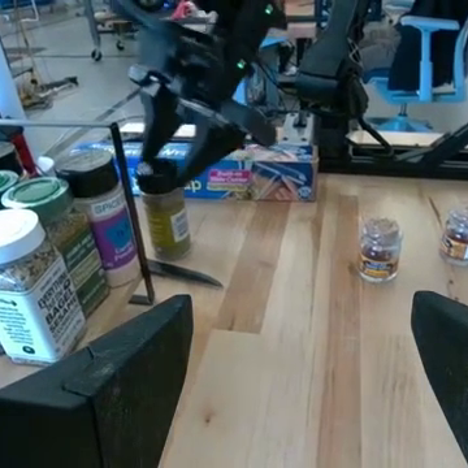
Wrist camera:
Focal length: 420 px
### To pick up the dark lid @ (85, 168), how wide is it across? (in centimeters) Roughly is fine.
About 4cm

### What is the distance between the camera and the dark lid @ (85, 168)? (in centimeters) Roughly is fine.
About 31cm

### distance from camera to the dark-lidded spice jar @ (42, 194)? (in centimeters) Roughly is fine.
About 29cm

